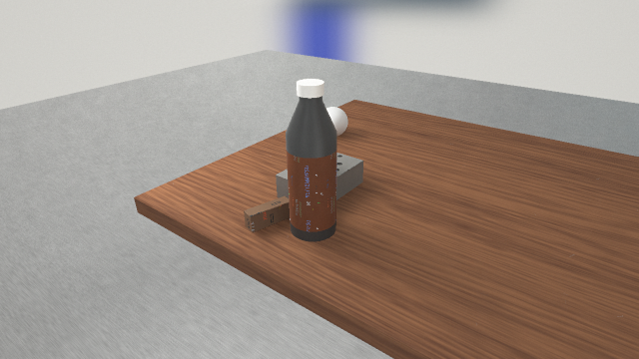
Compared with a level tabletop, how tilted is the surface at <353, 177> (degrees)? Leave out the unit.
90
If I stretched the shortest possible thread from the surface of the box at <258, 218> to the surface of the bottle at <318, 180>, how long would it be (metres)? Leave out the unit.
0.009
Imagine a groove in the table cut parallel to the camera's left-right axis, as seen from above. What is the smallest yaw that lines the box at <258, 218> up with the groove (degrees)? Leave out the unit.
36
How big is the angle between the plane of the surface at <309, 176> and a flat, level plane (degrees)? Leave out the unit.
90
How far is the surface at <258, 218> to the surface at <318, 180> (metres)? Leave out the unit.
0.105
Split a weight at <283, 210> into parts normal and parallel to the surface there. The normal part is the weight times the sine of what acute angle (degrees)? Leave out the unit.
1
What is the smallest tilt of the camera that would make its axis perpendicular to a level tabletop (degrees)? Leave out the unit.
62
